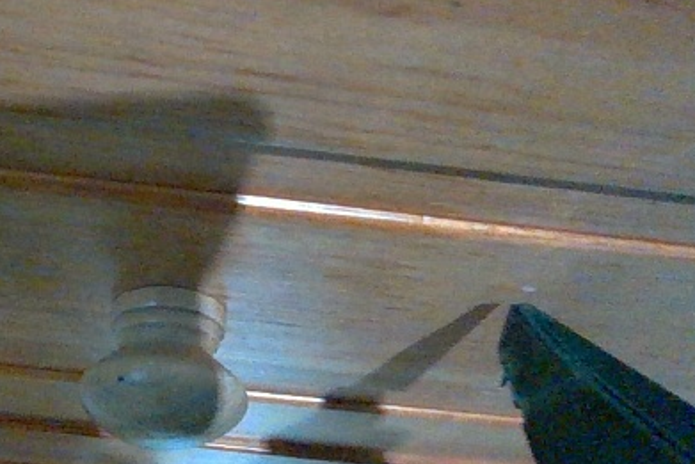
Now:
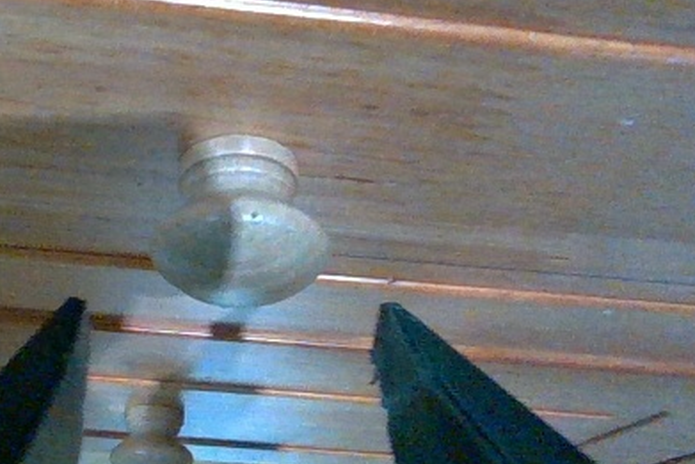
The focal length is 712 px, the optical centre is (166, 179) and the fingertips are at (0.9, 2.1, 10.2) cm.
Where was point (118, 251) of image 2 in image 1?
[71, 368]
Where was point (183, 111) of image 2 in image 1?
[114, 266]
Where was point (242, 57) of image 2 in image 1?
[162, 229]
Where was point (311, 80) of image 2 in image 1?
[228, 249]
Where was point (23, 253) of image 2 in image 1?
out of view
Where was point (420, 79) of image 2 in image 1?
[327, 251]
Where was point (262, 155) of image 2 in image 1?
[185, 307]
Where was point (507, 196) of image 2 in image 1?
[427, 340]
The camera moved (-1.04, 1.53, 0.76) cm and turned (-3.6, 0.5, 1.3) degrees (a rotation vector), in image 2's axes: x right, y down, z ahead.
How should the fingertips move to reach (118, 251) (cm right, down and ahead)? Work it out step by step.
In image 1: (71, 368)
Lens distortion: small
Without the rotation = (71, 368) rotated by (3.6, -0.5, -1.3) degrees = (70, 323)
Disparity in y = 323 - 251 = 72 px
Pixels from centre = 323 - 179 = 144 px
Depth = (focal length × move down - pixels from centre × move ahead) / disparity = (712 × 1.53 - 144 × 0.76) / 72 = (1089.36 - 109.44) / 72 = 979.92 / 72 = 13.6 cm
Right of the camera = (x - centre x) × depth / focal length = (118 - 166) × 13.6 / 712 = -0.9 cm
Down from the camera = (y - centre y) × depth / focal length = (251 - 179) × 13.6 / 712 = 1.4 cm
Offset = (right, down, depth) - fingertips = (-0.9, 1.4, 13.6) - (0.9, 2.1, 10.2) = (-1.8, -0.7, 3.4) cm
Is that point where the fingertips would close? no
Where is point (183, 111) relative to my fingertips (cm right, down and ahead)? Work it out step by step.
In image 1: (114, 266)
Lens distortion: small
Without the rotation = (114, 266) rotated by (3.6, -0.5, -1.3) degrees = (110, 222)
Disparity in y = 222 - 111 = 111 px
Pixels from centre = 222 - 179 = 43 px
Depth = (focal length × move down - pixels from centre × move ahead) / disparity = (712 × 1.53 - 43 × 0.76) / 111 = (1089.36 - 32.68) / 111 = 1056.68 / 111 = 9.5 cm
Right of the camera = (x - centre x) × depth / focal length = (183 - 166) × 9.5 / 712 = 0.2 cm
Down from the camera = (y - centre y) × depth / focal length = (111 - 179) × 9.5 / 712 = -0.9 cm
Offset = (right, down, depth) - fingertips = (0.2, -0.9, 9.5) - (0.9, 2.1, 10.2) = (-0.7, -3.0, -0.7) cm
Is that point where the fingertips would close? no
